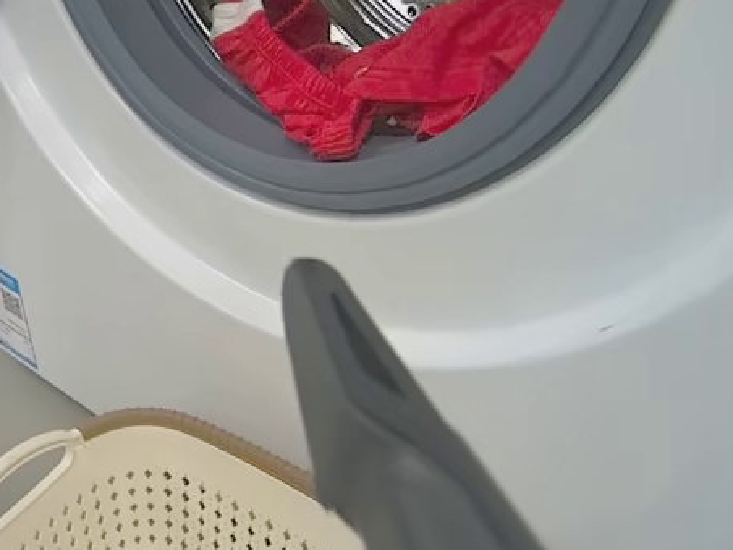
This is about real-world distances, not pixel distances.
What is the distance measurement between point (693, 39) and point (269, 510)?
331 millimetres

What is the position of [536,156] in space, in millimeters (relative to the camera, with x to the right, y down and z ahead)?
(65, -48, 352)

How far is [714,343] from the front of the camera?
1.094ft

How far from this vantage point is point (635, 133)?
324 millimetres

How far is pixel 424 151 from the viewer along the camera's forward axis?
0.366 meters

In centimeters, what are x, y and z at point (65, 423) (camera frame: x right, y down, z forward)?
(-24.1, 12.7, 64.2)

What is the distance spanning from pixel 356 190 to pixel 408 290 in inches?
2.20

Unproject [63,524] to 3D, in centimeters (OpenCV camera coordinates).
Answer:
(-18.0, 15.6, 48.2)

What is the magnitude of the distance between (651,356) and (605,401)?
0.031 meters

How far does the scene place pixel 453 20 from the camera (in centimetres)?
41.6

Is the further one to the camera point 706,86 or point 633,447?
point 633,447

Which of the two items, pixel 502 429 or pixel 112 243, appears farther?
pixel 112 243

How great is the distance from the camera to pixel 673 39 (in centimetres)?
29.9

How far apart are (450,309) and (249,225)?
11.4 centimetres

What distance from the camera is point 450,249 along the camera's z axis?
39.2 cm

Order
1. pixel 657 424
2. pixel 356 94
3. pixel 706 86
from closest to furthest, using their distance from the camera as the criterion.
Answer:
pixel 706 86 < pixel 657 424 < pixel 356 94

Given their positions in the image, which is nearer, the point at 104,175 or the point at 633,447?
the point at 633,447

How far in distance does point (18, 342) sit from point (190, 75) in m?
0.310

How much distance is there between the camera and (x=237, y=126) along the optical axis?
1.443 feet

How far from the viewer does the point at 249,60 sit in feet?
1.512

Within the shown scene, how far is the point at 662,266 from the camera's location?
33.9 cm

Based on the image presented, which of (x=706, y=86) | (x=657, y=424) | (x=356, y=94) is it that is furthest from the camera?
(x=356, y=94)

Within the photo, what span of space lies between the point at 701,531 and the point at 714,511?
0.013 metres
